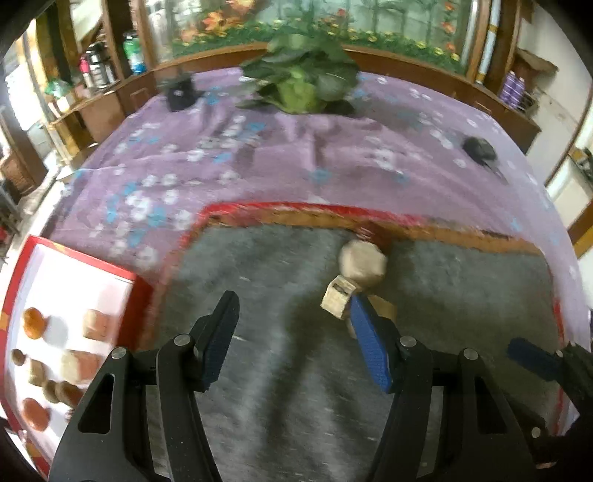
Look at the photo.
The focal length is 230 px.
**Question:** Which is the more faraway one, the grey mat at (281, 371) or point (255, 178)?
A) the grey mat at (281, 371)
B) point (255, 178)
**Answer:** B

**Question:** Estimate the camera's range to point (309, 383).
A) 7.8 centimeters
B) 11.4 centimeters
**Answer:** B

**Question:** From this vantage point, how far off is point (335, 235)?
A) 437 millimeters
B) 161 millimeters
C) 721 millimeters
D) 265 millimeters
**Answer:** B

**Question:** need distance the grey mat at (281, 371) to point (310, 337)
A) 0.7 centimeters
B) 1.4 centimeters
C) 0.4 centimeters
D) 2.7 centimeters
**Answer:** D

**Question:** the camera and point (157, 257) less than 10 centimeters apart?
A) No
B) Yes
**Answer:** A

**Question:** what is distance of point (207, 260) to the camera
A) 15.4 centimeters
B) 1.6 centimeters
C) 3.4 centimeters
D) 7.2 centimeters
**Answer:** A

